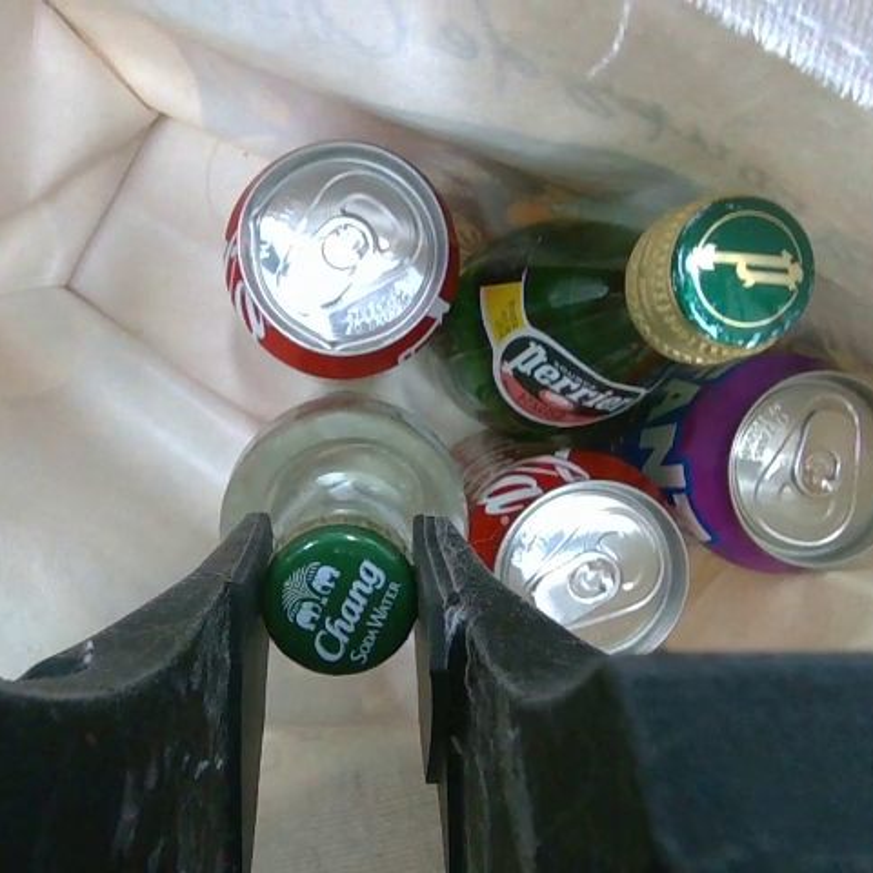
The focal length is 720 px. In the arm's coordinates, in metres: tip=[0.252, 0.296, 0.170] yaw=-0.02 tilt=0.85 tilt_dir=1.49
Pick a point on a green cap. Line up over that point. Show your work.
Green cap: at (337, 601)
Where the gripper would land: (342, 505)
Error right in the picture ≈ -0.003 m
Error up in the picture ≈ -0.002 m
Picture right, in the arm's axes = (cos(yaw), sin(yaw)) = (cos(-0.02), sin(-0.02)) = (1.000, -0.020)
Picture up, in the arm's axes = (-sin(yaw), cos(yaw)) = (0.020, 1.000)
Move = error right × picture right + error up × picture up = -0.003 × (1.000, -0.020) + (-0.002) × (0.020, 1.000) = (-0.003, -0.002) m
New position = tip + move = (0.252, 0.296) + (-0.003, -0.002) = (0.249, 0.294) m
Length of the move = √((-0.003)² + (-0.002)²) = 0.004 m
Already lined up (within 0.02 m)? 0.004 < 0.02, so yes
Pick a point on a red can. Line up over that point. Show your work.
Red can: at (342, 244)
Where the gripper would land: (342, 505)
Error right in the picture ≈ 0.001 m
Error up in the picture ≈ 0.066 m
Picture right, in the arm's axes = (cos(yaw), sin(yaw)) = (cos(-0.02), sin(-0.02)) = (1.000, -0.020)
Picture up, in the arm's axes = (-sin(yaw), cos(yaw)) = (0.020, 1.000)
Move = error right × picture right + error up × picture up = 0.001 × (1.000, -0.020) + 0.066 × (0.020, 1.000) = (0.002, 0.066) m
New position = tip + move = (0.252, 0.296) + (0.002, 0.066) = (0.254, 0.362) m
Length of the move = √(0.002² + 0.066²) = 0.066 m
Already lined up (within 0.02 m)? 0.066 ≥ 0.02, so no
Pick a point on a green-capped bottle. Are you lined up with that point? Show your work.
Green-capped bottle: at (571, 319)
Where the gripper would land: (342, 505)
Error right in the picture ≈ 0.052 m
Error up in the picture ≈ 0.045 m
Picture right, in the arm's axes = (cos(yaw), sin(yaw)) = (cos(-0.02), sin(-0.02)) = (1.000, -0.020)
Picture up, in the arm's axes = (-sin(yaw), cos(yaw)) = (0.020, 1.000)
Move = error right × picture right + error up × picture up = 0.052 × (1.000, -0.020) + 0.045 × (0.020, 1.000) = (0.053, 0.044) m
New position = tip + move = (0.252, 0.296) + (0.053, 0.044) = (0.305, 0.340) m
Length of the move = √(0.053² + 0.044²) = 0.069 m
Lined up (within 0.02 m)? 0.069 ≥ 0.02, so no
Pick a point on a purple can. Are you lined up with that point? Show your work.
Purple can: at (681, 437)
Where the gripper would land: (342, 505)
Error right in the picture ≈ 0.100 m
Error up in the picture ≈ 0.016 m
Picture right, in the arm's axes = (cos(yaw), sin(yaw)) = (cos(-0.02), sin(-0.02)) = (1.000, -0.020)
Picture up, in the arm's axes = (-sin(yaw), cos(yaw)) = (0.020, 1.000)
Move = error right × picture right + error up × picture up = 0.100 × (1.000, -0.020) + 0.016 × (0.020, 1.000) = (0.100, 0.014) m
New position = tip + move = (0.252, 0.296) + (0.100, 0.014) = (0.352, 0.310) m
Length of the move = √(0.100² + 0.014²) = 0.101 m
Lined up (within 0.02 m)? 0.101 ≥ 0.02, so no
